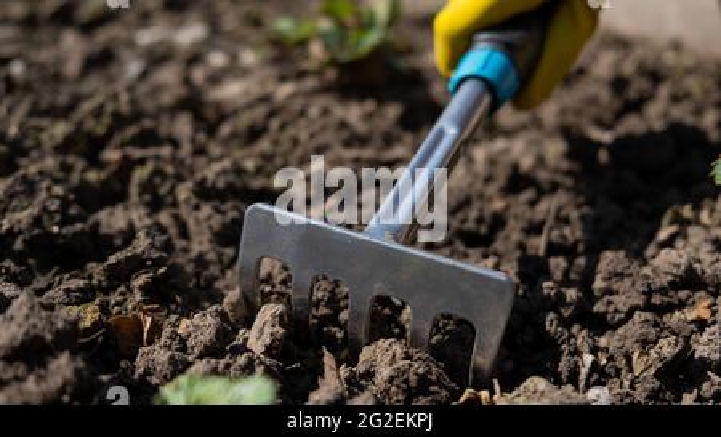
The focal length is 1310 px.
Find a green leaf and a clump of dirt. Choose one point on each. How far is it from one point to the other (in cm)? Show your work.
Green leaf: at (218, 391), depth ≈ 40.6 cm
Clump of dirt: at (399, 375), depth ≈ 42.3 cm
Gap in the image plane ≈ 5.7 cm
Depth gap = 42.3 − 40.6 = 1.7 cm
Total distance = √(gap in the image plane² + depth gap²) = √(5.7² + 1.7²) = 5.9 cm
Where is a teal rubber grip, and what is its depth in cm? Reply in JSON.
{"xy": [487, 72], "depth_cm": 51.2}
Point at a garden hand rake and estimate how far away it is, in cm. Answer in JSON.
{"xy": [399, 221], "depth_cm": 44.8}
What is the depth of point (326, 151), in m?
0.577
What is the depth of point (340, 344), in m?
0.456
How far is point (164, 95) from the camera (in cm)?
62.2
